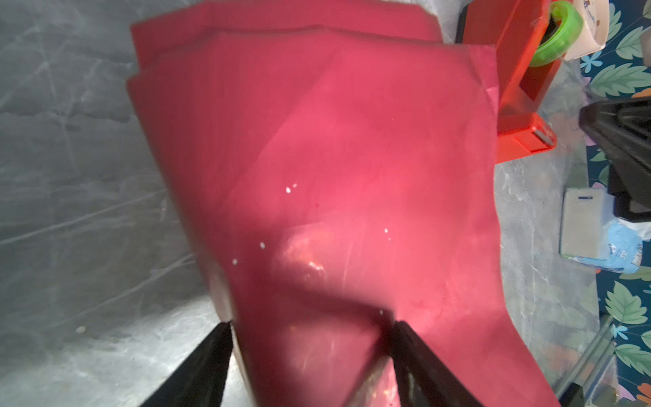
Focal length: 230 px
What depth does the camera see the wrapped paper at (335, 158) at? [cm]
roughly 6.7 cm
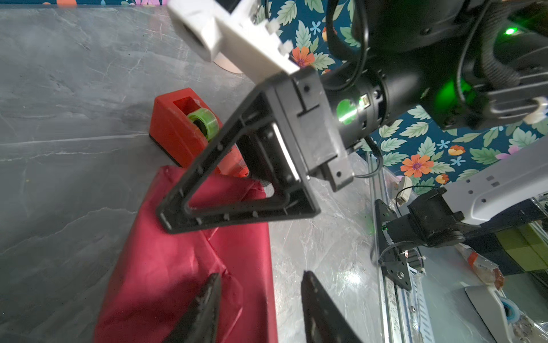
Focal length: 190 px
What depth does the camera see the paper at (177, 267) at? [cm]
roughly 10.0 cm
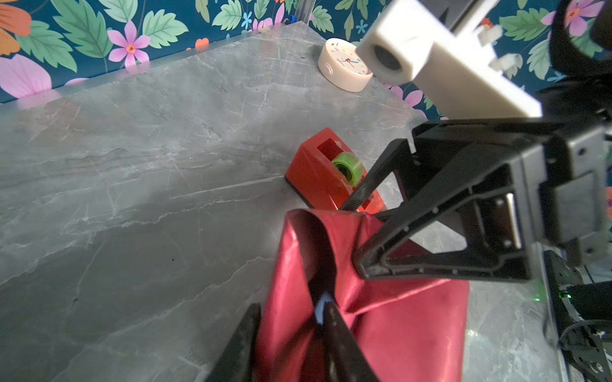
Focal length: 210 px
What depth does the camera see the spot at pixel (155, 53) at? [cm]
roughly 34.4 cm
